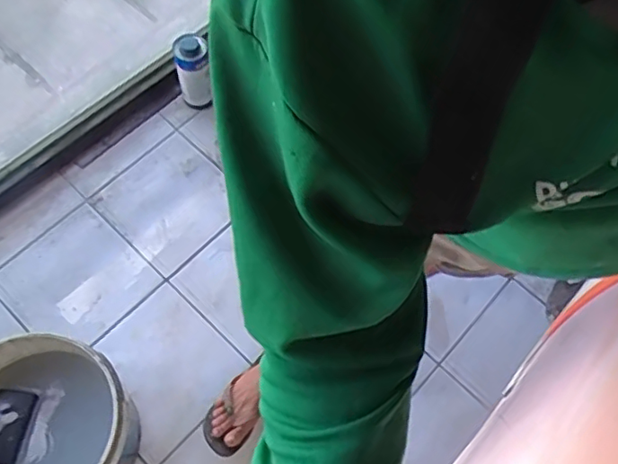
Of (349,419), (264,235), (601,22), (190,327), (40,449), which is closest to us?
(601,22)

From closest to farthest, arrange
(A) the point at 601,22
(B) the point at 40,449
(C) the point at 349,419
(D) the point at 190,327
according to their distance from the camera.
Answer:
(A) the point at 601,22 < (C) the point at 349,419 < (B) the point at 40,449 < (D) the point at 190,327

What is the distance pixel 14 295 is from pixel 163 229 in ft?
1.260

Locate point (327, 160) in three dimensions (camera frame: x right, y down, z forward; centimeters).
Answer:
(0.8, -3.0, 24.6)

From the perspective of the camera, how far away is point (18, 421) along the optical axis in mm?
1060

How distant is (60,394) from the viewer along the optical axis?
3.610 feet

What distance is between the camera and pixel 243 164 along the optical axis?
0.292m

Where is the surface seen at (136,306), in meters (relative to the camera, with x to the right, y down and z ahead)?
(-0.415, 0.178, 1.407)

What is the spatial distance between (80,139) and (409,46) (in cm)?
141.1

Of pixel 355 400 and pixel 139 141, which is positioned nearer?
pixel 355 400

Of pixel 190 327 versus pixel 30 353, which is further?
pixel 190 327

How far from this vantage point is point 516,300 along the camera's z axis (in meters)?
1.530

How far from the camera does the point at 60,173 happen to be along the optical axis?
1469 millimetres

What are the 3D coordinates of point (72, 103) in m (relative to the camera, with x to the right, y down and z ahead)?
(-0.636, -0.344, 1.572)

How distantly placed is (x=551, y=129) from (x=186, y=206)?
51.57 inches

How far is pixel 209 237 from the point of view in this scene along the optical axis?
1453 mm

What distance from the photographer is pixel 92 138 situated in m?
1.495

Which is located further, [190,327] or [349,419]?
[190,327]

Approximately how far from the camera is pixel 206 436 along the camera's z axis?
4.048 feet

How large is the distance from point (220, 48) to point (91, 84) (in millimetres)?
1634

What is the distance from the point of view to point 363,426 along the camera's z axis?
13.55 inches

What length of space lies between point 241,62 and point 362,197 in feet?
0.270

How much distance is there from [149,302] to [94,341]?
15.1 cm
